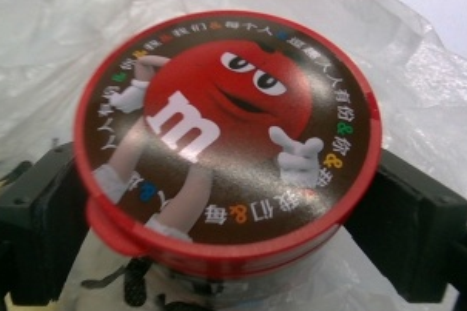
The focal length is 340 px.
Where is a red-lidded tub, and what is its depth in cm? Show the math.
Pixel: (228, 131)
Endpoints: (76, 145), (379, 145)
Apparent size = 379 - 76 = 303 px
Real size ~ 5.3 cm
Distance from the camera = focal length * real size / apparent size = 340 * 5.3 / 303 = 5.9 cm
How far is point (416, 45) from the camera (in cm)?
17.3
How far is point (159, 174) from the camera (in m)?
0.06
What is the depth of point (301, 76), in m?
0.06
